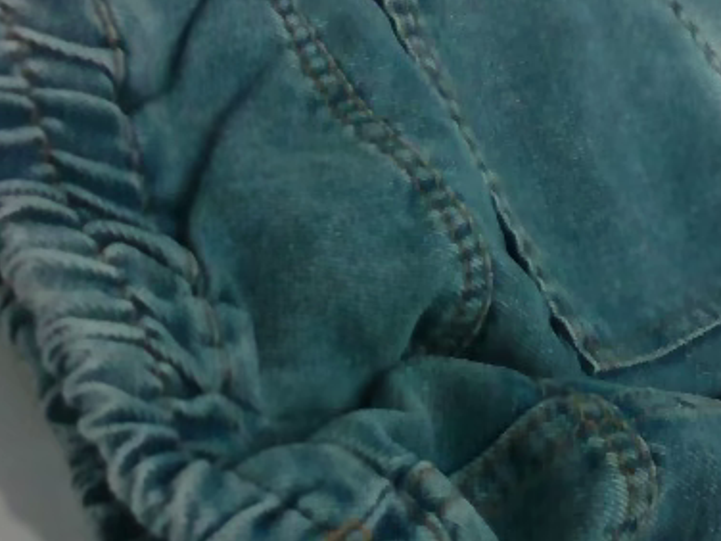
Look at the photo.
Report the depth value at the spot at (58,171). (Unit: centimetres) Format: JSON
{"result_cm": 20.3}

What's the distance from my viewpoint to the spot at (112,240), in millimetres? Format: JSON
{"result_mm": 200}

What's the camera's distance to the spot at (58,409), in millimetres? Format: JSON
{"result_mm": 187}

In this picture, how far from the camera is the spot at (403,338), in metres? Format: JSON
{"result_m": 0.212}

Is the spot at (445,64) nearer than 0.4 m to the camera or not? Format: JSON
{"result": true}

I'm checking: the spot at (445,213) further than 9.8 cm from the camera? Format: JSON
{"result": true}

